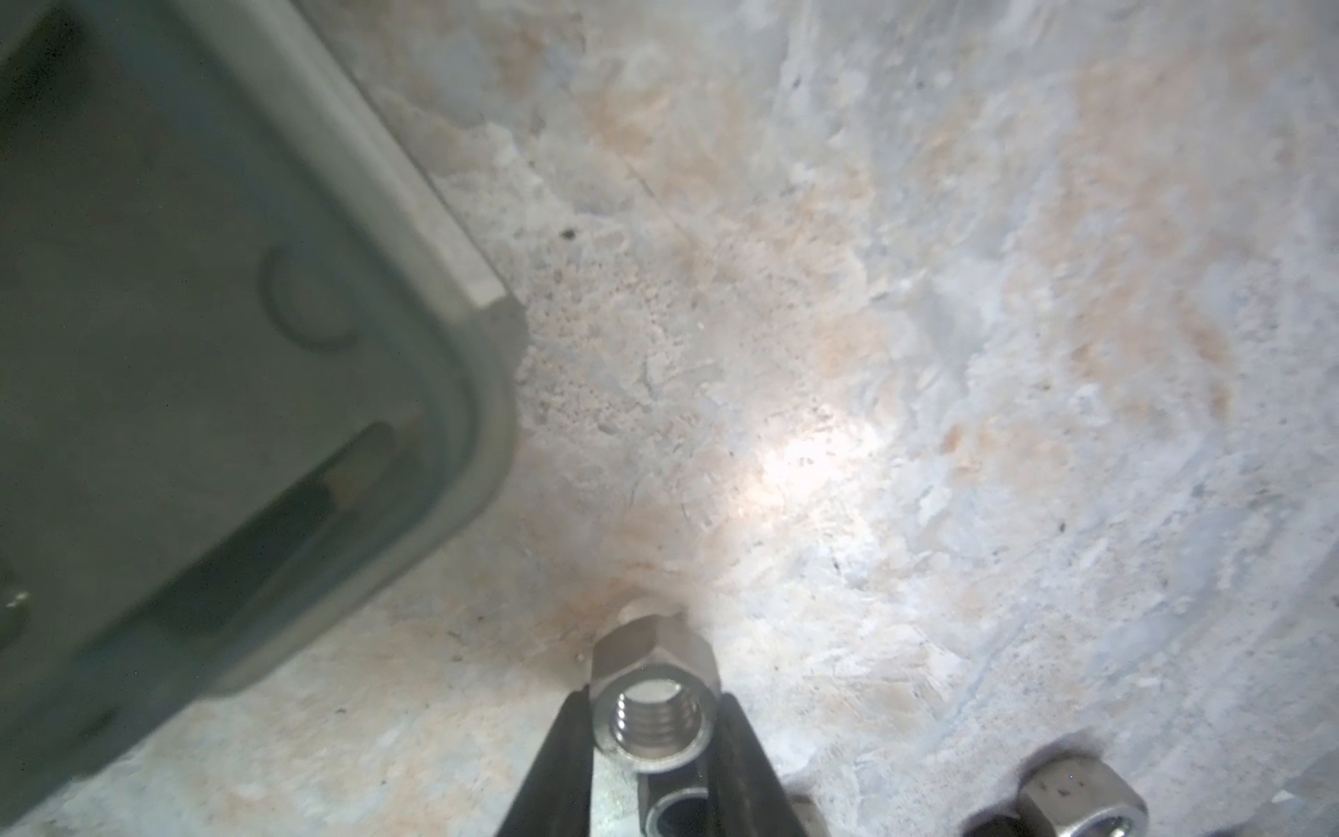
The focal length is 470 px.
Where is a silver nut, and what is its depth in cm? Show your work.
Position in the image: (653, 664)
Endpoints: (590, 694), (719, 694)
Size in pixels = 719 - 590 = 129 px
True size: about 2.3 cm
Distance from the camera = focal length * true size / size in pixels = 470 * 2.3 / 129 = 8.4 cm
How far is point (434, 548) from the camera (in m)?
0.085
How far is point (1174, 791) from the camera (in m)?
0.137
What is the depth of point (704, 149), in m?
0.069
